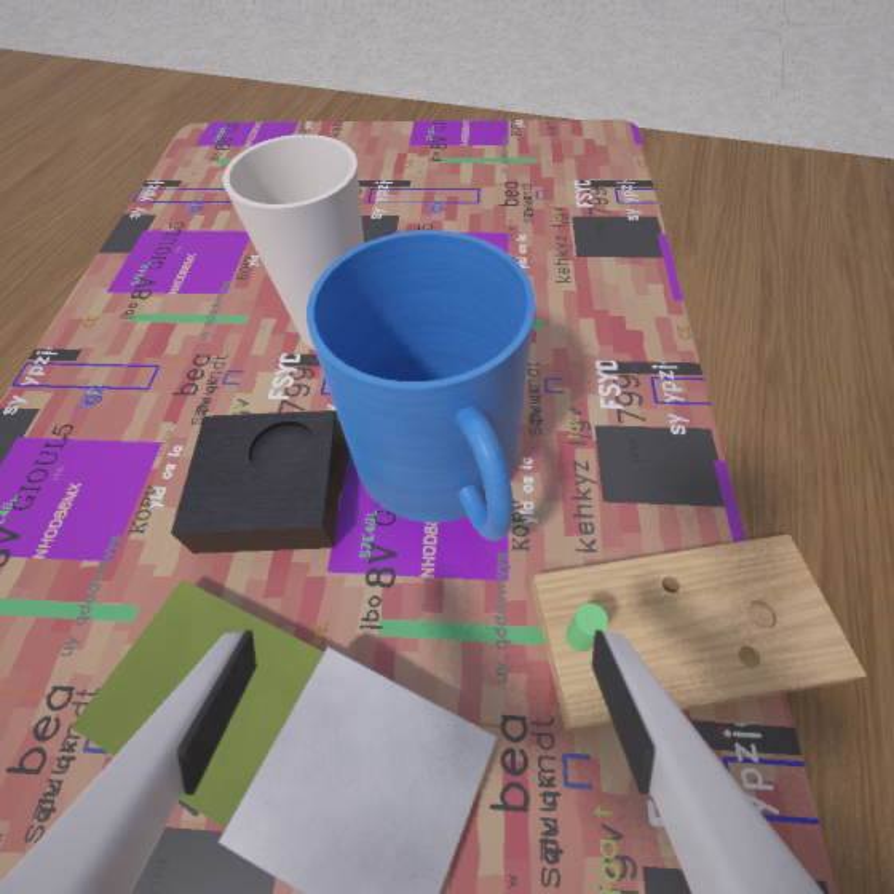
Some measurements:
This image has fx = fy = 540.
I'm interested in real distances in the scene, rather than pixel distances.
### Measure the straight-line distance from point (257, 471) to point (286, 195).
160 millimetres

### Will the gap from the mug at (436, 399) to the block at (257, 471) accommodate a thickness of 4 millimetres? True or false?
true

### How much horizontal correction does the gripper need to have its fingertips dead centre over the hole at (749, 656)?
129 millimetres

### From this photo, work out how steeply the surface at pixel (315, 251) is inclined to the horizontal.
85°

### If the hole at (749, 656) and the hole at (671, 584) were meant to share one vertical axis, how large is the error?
40 millimetres

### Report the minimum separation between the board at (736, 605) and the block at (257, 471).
99 millimetres

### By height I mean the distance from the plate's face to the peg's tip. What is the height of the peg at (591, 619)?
26 millimetres

